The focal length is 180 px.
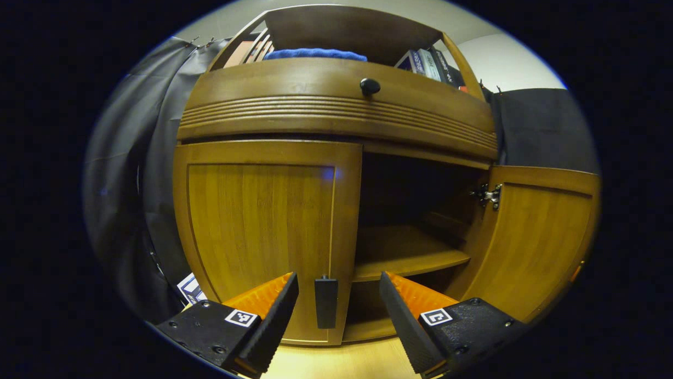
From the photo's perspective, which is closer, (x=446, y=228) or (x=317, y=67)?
(x=317, y=67)

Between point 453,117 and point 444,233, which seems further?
point 444,233

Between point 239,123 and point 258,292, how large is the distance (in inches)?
8.14

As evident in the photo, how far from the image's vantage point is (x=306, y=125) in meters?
0.19

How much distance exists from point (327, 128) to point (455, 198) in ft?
1.08

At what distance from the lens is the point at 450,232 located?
0.34 meters

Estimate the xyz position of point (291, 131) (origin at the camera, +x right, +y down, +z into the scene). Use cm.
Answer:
(-5.2, -7.7, 18.9)

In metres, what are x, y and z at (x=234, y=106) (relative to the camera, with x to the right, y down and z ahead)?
(-0.133, -0.124, 0.176)

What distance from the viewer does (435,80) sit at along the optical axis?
0.647 feet

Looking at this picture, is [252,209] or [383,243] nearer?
[252,209]

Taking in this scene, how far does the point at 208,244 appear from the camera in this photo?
202 millimetres

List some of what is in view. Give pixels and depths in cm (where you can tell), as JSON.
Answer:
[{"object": "shelf", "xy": [405, 252], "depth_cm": 31.7}, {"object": "dark upright handle", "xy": [325, 301]}, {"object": "round knob", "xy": [369, 85], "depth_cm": 18.0}, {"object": "wooden shoe cabinet", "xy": [340, 104], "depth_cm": 19.0}, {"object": "blue towel", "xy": [315, 53]}]

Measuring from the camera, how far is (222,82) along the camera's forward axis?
16.9 centimetres

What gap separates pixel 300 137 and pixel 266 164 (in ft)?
0.17

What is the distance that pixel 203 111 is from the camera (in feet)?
0.56

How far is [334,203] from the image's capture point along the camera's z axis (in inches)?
8.25

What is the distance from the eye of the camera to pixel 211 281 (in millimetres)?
216

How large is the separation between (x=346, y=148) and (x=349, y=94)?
0.271 ft
